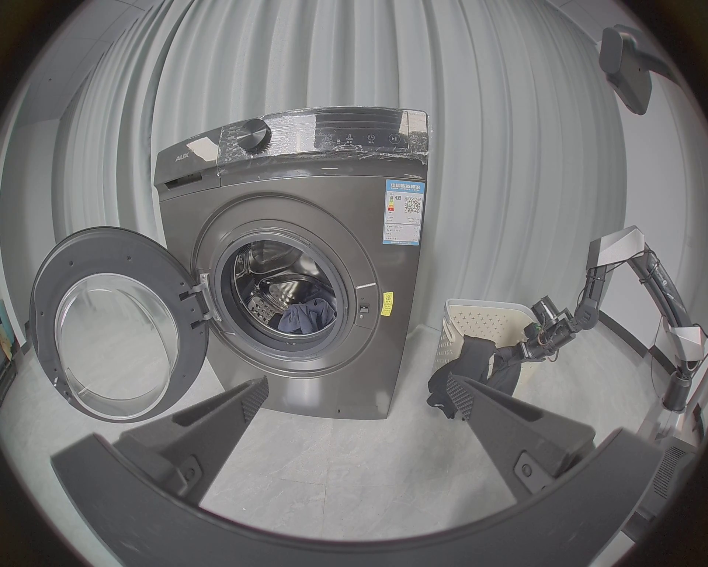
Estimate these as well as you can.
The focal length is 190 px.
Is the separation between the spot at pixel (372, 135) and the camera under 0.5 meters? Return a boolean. True
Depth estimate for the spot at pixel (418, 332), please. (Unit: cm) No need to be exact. 104
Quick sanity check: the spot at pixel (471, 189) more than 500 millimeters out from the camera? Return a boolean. True
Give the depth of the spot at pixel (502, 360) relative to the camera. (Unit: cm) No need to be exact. 43
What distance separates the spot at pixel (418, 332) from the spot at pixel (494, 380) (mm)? 600
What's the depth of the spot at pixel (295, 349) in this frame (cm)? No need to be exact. 47
